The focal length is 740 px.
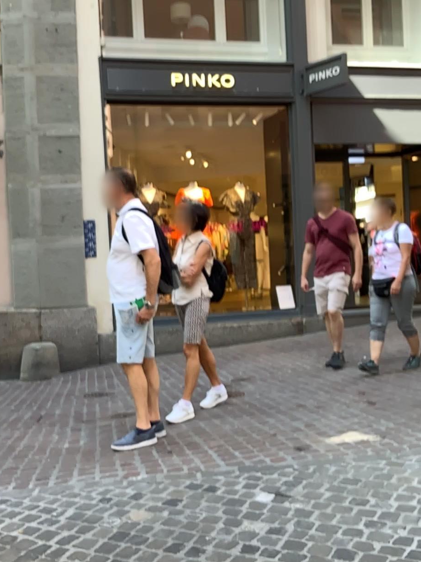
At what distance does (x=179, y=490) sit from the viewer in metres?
3.71

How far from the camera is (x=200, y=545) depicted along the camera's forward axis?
121 inches

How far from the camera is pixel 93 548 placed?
3.12 m

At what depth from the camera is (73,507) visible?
3616 millimetres

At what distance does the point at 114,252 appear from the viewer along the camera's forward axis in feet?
15.6

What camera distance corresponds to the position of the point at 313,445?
14.0 ft

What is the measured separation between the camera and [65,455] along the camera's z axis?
446 centimetres

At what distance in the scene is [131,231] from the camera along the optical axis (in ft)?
15.4
